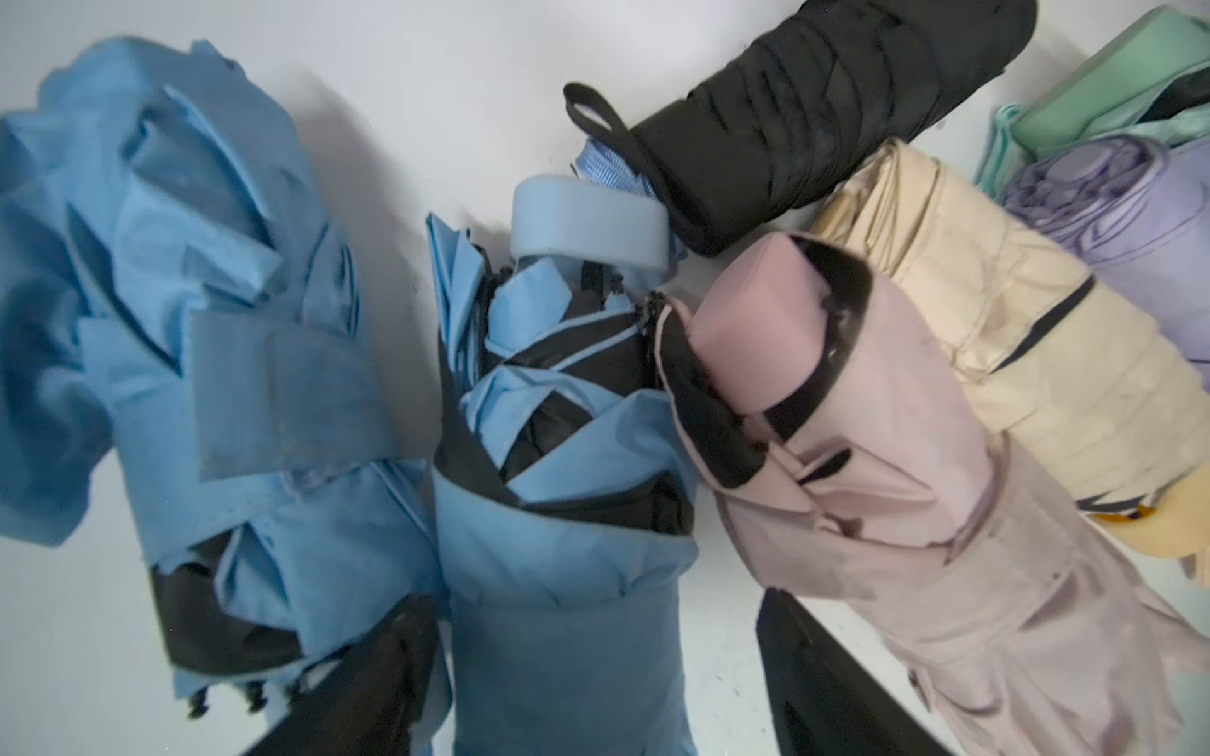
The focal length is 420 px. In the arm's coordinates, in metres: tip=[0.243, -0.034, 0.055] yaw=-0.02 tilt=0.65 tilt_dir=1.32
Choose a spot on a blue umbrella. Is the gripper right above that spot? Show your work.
Blue umbrella: pixel (564, 476)
Spot straight below the gripper: (598, 608)
Offset right in the image ≈ -0.009 m
Offset up in the image ≈ 0.028 m
Image right, in the arm's axes = (cos(yaw), sin(yaw)) = (cos(-0.02), sin(-0.02)) = (1.000, -0.020)
Image up, in the arm's axes = (-sin(yaw), cos(yaw)) = (0.020, 1.000)
Move = offset right · image right + offset up · image up = -0.009 · (1.000, -0.020) + 0.028 · (0.020, 1.000) = (-0.008, 0.028) m
Target = tip + move = (0.243, -0.034) + (-0.008, 0.028) = (0.235, -0.006) m
Distance to move = √((-0.008)² + 0.028²) = 0.029 m
Lined up (within 0.02 m)? 0.029 ≥ 0.02, so no
